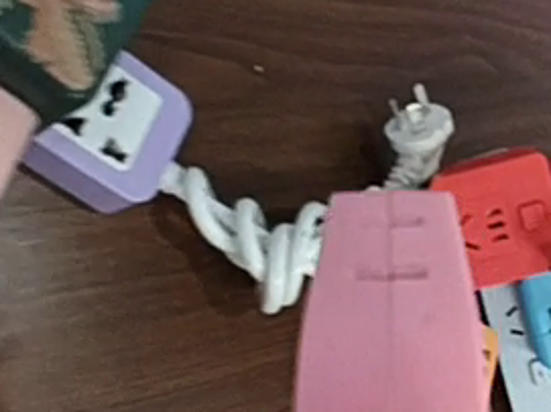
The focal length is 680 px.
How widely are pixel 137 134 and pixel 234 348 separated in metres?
0.105

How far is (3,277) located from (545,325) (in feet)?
0.921

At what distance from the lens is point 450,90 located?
0.413 meters

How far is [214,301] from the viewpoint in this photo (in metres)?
0.293

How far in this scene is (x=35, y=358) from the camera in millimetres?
243

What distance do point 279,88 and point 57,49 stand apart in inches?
6.82

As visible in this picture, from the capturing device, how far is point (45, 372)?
0.800 ft

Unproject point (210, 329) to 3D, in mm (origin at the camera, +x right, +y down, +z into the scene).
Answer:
(-28, 53, 289)

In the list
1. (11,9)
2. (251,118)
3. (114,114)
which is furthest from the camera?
(251,118)

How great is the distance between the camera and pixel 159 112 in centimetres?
25.3

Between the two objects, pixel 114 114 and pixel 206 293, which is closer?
pixel 114 114

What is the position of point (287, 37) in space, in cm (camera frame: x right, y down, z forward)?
(0.5, -8.5, 33.7)

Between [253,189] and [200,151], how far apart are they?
0.104 ft

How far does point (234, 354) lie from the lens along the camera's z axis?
0.968 ft

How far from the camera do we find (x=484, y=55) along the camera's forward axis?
0.442 m

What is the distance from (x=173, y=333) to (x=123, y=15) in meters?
0.142

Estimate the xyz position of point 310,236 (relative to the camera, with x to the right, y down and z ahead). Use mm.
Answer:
(14, 12, 279)

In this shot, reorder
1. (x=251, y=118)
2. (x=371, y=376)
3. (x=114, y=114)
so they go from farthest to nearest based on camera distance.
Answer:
(x=251, y=118) → (x=114, y=114) → (x=371, y=376)

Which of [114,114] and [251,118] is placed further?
[251,118]

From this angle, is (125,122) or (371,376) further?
(125,122)

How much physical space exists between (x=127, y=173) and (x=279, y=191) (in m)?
0.097

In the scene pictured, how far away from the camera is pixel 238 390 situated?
0.294 metres

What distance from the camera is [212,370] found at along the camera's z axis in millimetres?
287
